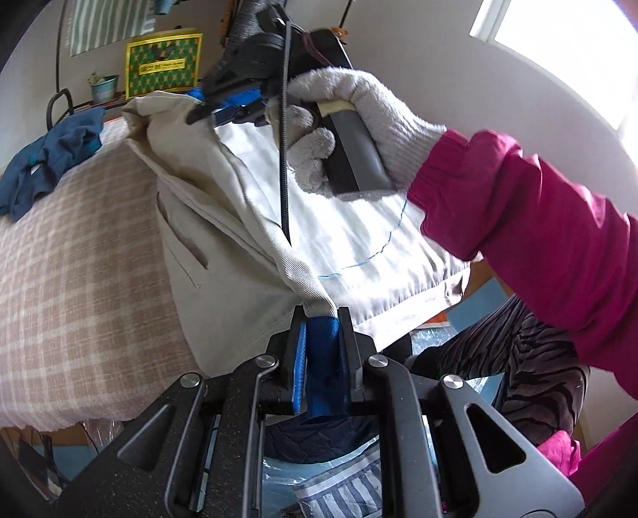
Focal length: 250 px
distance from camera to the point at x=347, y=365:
3.1 inches
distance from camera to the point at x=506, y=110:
31.1 inches
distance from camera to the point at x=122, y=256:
8.4 inches
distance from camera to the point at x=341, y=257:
11.3 inches
